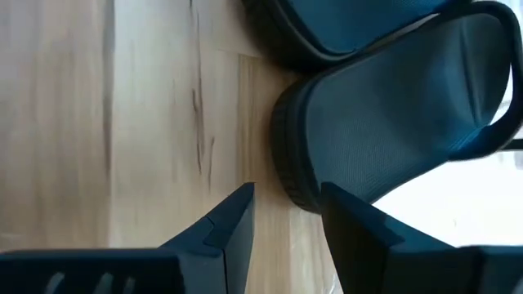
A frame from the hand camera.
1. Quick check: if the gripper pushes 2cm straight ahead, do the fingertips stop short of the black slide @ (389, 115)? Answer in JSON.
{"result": true}
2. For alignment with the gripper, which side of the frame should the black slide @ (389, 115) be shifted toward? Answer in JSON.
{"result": "left"}
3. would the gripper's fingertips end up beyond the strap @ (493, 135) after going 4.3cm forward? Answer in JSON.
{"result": false}
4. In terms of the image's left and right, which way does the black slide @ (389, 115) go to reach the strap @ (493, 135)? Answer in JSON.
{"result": "right"}
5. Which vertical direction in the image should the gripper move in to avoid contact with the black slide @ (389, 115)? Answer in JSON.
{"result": "down"}
